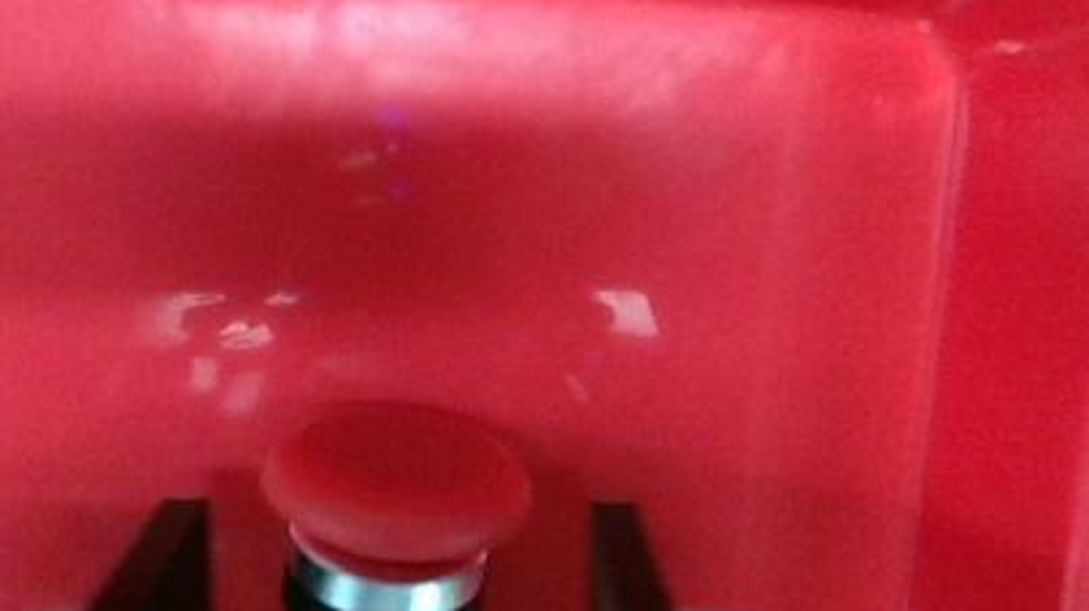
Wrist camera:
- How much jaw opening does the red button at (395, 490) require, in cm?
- 3.7 centimetres
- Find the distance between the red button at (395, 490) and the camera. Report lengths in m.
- 0.145 metres
